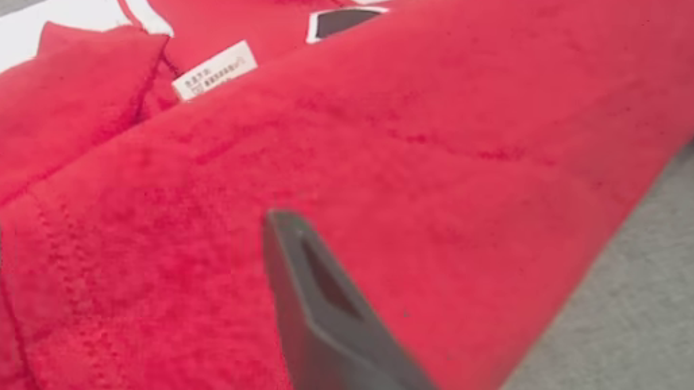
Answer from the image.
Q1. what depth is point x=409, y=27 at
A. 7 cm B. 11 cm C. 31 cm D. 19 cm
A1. D

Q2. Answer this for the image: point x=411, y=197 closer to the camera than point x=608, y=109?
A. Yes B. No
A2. A

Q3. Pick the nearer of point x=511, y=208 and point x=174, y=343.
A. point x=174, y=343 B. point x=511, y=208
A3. A

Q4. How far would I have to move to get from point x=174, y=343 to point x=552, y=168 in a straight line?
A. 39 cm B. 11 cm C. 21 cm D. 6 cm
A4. B

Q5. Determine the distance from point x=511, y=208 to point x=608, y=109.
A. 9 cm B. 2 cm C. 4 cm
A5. C

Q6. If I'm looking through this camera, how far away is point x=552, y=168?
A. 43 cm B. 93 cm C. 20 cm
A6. C

